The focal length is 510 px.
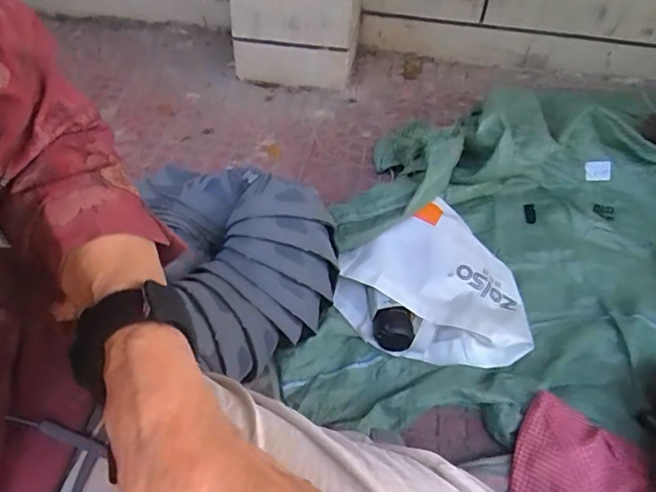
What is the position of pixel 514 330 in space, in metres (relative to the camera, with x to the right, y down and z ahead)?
(0.275, 0.124, 0.766)

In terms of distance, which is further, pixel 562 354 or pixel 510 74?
pixel 510 74

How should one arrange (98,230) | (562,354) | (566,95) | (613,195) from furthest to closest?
(566,95) > (613,195) > (562,354) > (98,230)

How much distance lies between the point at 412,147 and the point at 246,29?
18.14 inches

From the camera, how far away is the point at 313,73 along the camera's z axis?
1.156 m

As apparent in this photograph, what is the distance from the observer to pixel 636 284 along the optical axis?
0.931m

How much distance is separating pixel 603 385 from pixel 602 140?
56.4cm

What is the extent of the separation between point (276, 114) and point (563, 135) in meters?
0.639

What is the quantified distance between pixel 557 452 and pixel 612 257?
454 mm

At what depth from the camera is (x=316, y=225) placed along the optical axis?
0.712 metres

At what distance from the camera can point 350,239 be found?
33.36 inches

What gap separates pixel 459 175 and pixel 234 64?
602 mm

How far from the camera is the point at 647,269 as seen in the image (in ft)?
3.066

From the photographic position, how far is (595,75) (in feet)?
4.617

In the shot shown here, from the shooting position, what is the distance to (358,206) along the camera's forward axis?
897 mm

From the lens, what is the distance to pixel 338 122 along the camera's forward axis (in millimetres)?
1171

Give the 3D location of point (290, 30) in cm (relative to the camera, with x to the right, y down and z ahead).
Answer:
(-8.2, -47.1, 109.5)

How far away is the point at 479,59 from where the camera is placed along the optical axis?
1317mm

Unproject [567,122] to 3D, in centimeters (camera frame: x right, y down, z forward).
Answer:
(51.3, -26.5, 109.3)

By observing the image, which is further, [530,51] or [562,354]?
[530,51]

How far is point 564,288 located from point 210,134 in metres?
0.771

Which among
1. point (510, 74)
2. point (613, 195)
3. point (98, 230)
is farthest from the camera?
point (510, 74)
